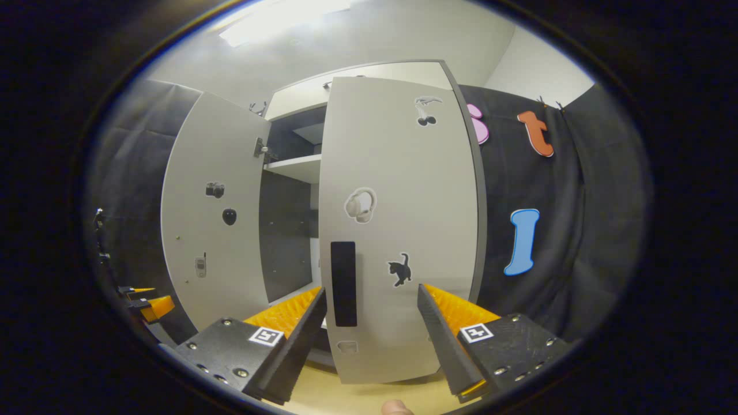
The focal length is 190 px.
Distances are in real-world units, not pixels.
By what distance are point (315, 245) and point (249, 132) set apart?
482 mm

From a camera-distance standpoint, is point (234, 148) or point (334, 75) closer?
point (234, 148)

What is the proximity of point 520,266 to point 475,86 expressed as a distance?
0.98m

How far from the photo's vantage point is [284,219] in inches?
20.94

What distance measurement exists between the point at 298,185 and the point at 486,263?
78.2 cm

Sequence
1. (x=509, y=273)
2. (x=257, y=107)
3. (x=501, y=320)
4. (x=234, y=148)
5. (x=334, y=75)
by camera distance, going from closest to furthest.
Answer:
(x=501, y=320)
(x=234, y=148)
(x=334, y=75)
(x=509, y=273)
(x=257, y=107)

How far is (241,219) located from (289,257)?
23.9 cm

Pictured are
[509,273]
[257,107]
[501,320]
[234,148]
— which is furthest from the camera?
[257,107]

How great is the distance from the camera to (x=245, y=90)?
2.327 feet

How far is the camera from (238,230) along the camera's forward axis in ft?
1.15

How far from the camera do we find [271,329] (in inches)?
2.76

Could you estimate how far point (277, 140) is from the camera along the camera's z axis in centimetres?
47.2

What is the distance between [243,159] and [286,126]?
200 millimetres

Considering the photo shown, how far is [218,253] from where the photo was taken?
11.07 inches

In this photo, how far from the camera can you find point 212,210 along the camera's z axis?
0.908 feet

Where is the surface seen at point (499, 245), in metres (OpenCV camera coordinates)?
(0.505, 0.151, 0.587)

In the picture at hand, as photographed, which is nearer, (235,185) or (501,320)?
(501,320)

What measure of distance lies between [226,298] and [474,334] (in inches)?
17.65

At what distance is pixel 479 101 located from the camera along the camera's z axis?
609mm

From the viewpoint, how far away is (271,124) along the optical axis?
0.43 meters

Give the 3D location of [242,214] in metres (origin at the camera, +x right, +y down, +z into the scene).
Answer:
(-0.301, 0.007, 0.363)

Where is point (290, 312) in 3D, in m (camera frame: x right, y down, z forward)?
(-0.055, 0.079, 0.101)

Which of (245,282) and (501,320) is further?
(245,282)
